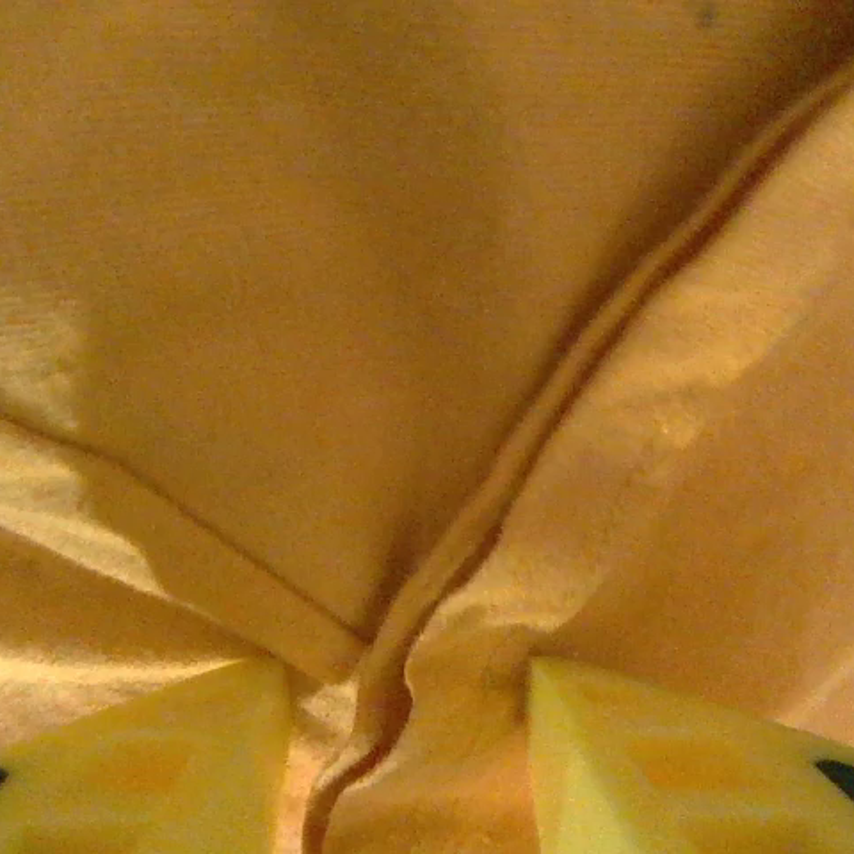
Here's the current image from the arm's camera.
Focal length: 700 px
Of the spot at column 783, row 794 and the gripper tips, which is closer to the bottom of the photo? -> the spot at column 783, row 794
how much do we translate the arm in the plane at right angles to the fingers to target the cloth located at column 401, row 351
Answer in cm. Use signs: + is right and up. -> -0.1, 4.7
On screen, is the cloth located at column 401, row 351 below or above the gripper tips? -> above
